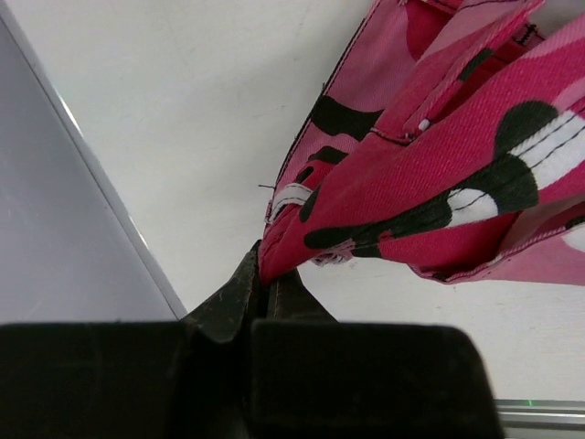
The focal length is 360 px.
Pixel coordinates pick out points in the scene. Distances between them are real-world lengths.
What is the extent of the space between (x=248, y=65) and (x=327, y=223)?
0.13 meters

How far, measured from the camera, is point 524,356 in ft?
0.78

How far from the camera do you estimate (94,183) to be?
0.966 ft

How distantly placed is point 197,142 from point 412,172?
16.3 centimetres

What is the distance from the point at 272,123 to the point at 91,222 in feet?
0.62

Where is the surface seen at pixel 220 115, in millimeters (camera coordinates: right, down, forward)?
(-38, -64, 212)

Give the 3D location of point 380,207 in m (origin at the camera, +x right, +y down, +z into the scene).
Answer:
(0.026, -0.004, 0.097)

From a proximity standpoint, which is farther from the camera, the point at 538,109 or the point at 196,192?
the point at 196,192

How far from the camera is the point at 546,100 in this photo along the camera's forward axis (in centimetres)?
8.3

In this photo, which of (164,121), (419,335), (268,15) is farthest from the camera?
(164,121)

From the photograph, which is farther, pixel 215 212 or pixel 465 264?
pixel 215 212

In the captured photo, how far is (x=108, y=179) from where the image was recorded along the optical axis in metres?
0.27

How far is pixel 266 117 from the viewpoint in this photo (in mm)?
205

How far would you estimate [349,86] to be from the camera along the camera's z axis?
0.16m

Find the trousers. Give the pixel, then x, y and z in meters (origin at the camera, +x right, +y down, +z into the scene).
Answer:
(430, 174), at (0.037, -0.013, 0.092)

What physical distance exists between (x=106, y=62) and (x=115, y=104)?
0.03 metres

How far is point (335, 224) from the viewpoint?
3.99 inches

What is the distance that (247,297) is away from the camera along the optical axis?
0.10 meters
